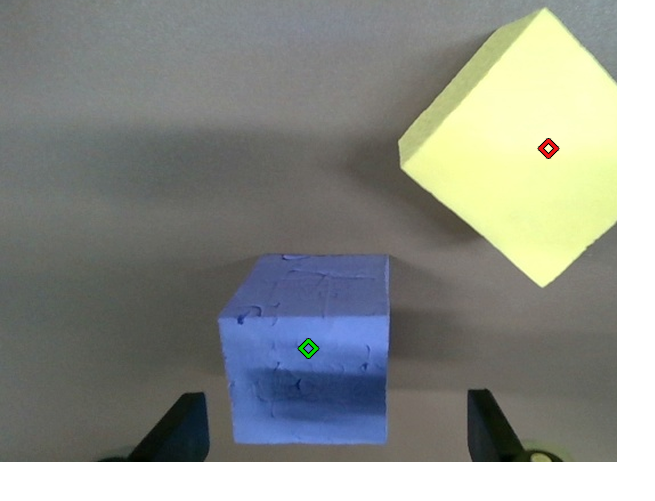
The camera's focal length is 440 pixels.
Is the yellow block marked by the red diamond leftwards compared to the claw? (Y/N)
N
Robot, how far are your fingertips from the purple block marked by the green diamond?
26 mm in a straight line.
